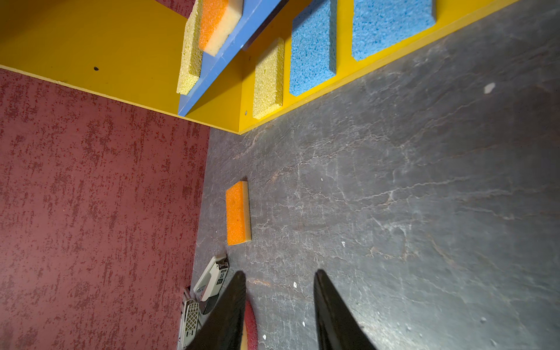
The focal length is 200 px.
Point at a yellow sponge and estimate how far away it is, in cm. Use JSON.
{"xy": [269, 69], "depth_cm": 35.9}
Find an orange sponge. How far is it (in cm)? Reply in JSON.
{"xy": [238, 193], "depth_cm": 41.7}
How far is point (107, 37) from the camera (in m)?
0.33
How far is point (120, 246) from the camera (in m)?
0.57
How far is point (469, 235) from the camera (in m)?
0.15
